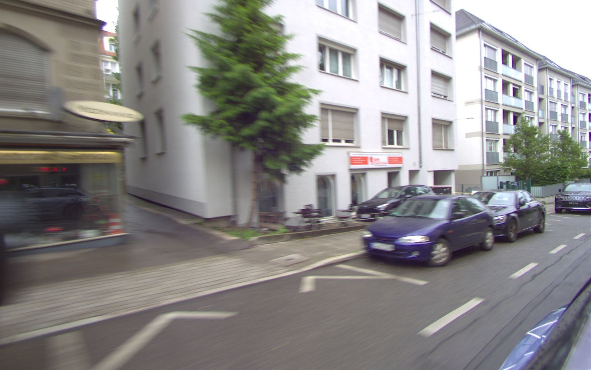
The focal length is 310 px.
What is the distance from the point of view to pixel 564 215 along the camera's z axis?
15.6 m

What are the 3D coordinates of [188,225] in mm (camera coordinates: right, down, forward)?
(-3278, 1333, 9709)

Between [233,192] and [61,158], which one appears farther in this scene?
[233,192]

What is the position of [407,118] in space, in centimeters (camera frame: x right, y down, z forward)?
(695, -365, 1835)

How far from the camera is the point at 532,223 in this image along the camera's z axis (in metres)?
9.43

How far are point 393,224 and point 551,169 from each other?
30421mm

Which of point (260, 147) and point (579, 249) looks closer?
point (579, 249)

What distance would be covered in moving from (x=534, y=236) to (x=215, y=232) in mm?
9530

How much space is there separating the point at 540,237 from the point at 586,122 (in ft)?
169

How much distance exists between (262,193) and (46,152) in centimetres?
735

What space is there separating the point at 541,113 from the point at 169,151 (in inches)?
1622

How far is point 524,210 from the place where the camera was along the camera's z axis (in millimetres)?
9004

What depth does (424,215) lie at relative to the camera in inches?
259

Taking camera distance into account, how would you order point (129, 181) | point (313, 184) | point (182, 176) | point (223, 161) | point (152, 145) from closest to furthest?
point (223, 161) → point (182, 176) → point (313, 184) → point (152, 145) → point (129, 181)

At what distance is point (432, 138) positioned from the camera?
1887 centimetres

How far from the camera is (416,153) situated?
18722 mm

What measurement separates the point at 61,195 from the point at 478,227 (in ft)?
32.8

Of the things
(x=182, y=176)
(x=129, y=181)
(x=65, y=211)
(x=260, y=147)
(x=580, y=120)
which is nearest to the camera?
(x=65, y=211)

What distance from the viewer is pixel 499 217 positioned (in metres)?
8.44

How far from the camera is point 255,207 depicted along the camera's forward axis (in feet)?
38.0

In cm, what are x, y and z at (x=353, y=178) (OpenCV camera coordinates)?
(332, -14, 1624)

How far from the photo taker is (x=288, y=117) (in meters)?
8.64
